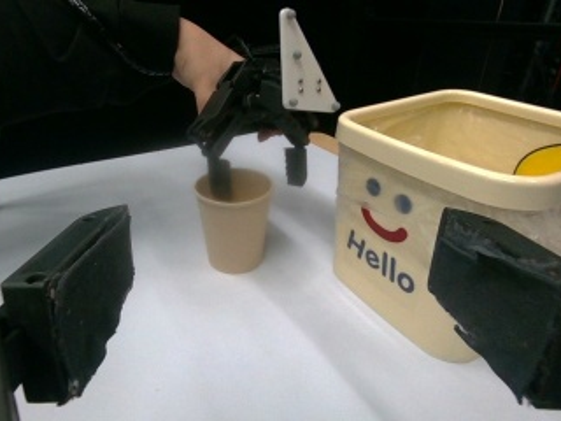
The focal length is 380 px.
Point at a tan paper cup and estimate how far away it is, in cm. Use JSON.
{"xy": [234, 218], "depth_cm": 32.1}
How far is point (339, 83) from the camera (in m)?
1.09
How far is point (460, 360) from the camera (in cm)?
26.5
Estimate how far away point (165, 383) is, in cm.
26.1
